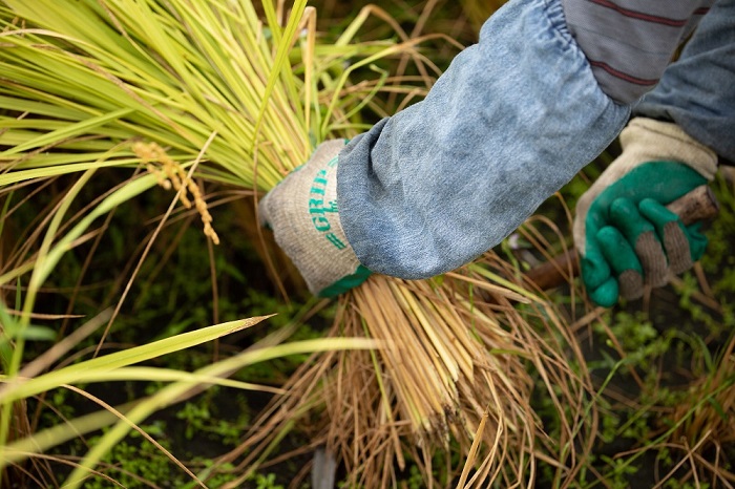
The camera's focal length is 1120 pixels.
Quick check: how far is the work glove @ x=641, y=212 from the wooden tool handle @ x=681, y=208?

32 mm.

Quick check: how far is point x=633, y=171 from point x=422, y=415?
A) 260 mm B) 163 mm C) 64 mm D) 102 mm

A

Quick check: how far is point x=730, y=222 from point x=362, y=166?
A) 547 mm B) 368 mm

A

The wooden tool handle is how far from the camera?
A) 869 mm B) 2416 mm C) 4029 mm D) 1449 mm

A

